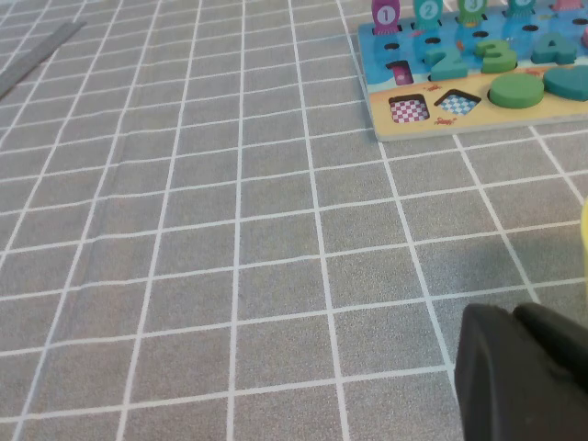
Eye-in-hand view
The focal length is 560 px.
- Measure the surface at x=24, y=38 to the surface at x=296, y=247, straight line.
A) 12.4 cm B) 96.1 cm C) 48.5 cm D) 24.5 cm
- C)
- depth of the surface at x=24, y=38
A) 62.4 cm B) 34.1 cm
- A)
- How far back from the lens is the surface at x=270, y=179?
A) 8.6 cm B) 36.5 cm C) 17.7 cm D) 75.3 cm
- B)
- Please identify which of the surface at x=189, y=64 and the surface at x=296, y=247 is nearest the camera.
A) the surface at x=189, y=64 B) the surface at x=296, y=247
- B)
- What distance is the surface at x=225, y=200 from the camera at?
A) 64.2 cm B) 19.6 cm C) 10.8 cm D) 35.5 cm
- D)
